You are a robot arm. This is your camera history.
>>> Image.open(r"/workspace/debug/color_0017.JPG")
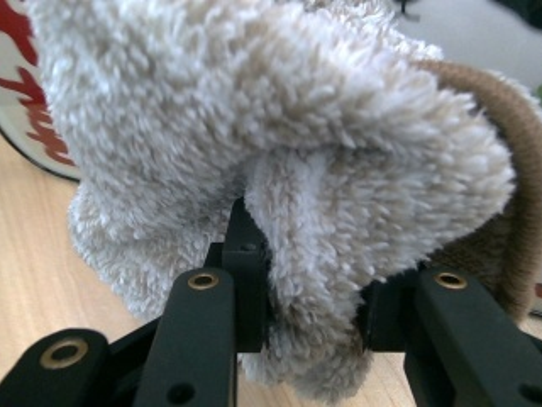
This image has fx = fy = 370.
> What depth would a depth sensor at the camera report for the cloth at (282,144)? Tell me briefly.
7.4 centimeters, roughly.
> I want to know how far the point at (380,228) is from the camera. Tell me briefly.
I'd estimate 7.1 centimeters.
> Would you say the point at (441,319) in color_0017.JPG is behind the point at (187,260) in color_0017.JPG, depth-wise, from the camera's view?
no
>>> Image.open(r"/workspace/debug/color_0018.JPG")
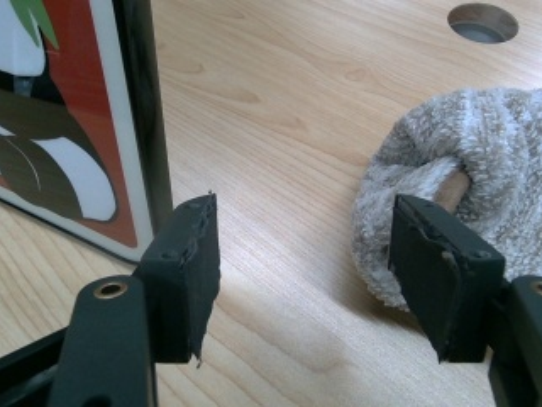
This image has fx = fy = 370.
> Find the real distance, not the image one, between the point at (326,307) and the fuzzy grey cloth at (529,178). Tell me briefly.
My estimate is 9.9 centimeters.
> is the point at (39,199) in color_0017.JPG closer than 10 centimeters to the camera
no
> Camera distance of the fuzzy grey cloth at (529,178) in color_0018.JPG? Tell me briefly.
The depth is 14.4 centimeters.
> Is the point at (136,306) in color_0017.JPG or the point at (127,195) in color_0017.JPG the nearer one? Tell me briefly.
Looks like the point at (127,195) in color_0017.JPG.
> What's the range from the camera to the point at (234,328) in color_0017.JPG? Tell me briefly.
The camera is 6.3 centimeters from the point at (234,328) in color_0017.JPG.
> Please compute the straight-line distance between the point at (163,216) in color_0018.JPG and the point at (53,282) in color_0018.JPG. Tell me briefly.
Looks like 7.9 centimeters.
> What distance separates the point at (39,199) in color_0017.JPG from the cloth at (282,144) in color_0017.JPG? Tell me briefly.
Looks like 19.9 centimeters.
